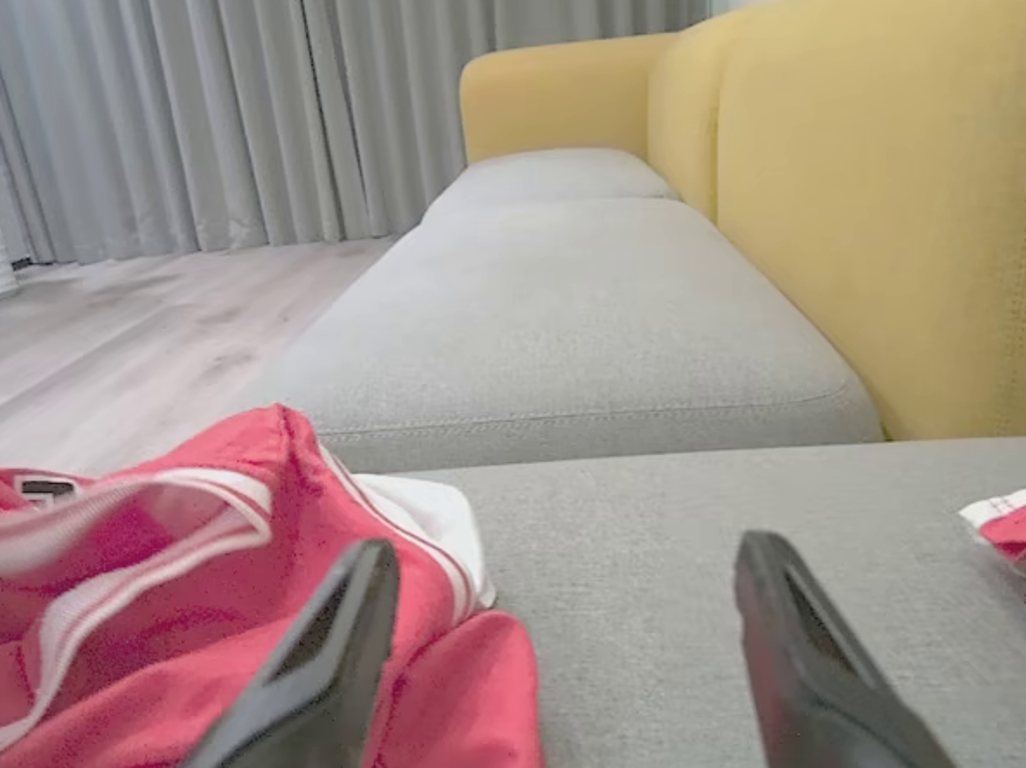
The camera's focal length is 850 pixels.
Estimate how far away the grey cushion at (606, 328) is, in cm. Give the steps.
True size ≈ 49.6 cm
Endpoints: (288, 349), (801, 316)
Apparent size = √((801 − 288)² + (349 − 316)²) = 514 px
Distance = focal length × true size / apparent size = 850 × 49.6 / 514 = 82.0 cm
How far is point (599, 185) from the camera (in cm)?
184.7
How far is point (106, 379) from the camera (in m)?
2.039
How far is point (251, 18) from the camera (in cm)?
333.8
